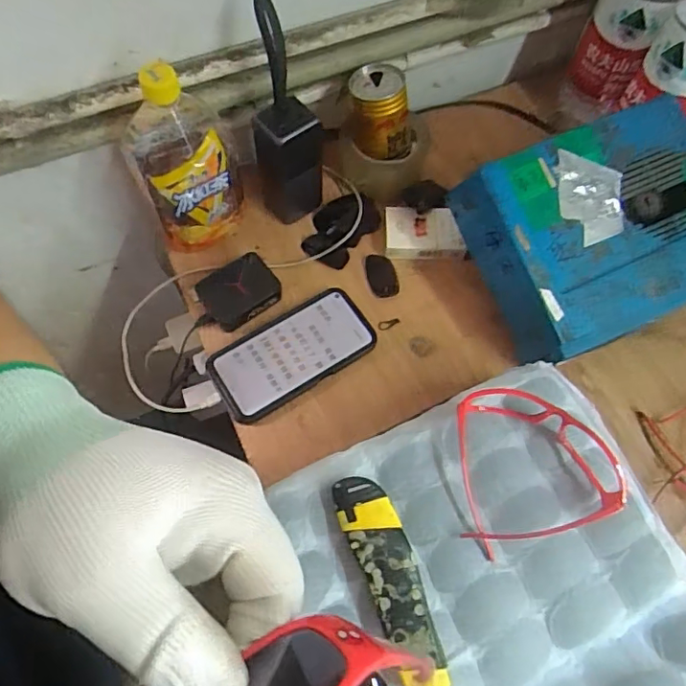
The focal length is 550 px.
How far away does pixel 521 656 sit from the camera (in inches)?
14.64

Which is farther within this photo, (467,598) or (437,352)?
(437,352)

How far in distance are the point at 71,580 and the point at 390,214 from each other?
518 millimetres

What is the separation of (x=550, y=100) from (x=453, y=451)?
0.571 metres

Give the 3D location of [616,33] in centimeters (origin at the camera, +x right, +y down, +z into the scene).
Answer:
(30.7, -34.8, 61.2)

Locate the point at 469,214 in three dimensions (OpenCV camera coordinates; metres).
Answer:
(0.124, -0.126, 0.535)

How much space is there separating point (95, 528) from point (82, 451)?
0.028 m

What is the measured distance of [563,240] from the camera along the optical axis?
19.57 inches

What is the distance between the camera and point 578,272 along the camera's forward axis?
0.493 meters

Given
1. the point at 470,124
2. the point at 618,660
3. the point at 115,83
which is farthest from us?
the point at 470,124

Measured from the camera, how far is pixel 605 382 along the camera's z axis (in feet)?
1.858

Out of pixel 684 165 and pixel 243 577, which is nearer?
pixel 243 577

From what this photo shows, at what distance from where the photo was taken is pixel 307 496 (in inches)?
15.69

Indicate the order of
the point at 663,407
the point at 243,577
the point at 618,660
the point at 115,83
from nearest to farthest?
the point at 243,577, the point at 618,660, the point at 115,83, the point at 663,407

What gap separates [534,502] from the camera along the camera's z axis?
0.410 metres

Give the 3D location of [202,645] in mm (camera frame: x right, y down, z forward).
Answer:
(-41, 88, 158)

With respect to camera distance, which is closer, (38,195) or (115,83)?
(115,83)

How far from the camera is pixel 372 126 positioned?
58.7 centimetres

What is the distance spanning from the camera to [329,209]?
0.636 metres

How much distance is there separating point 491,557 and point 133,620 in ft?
0.981

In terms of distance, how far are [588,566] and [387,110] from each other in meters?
0.457

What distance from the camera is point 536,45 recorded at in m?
0.736

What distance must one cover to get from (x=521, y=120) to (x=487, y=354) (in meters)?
0.346
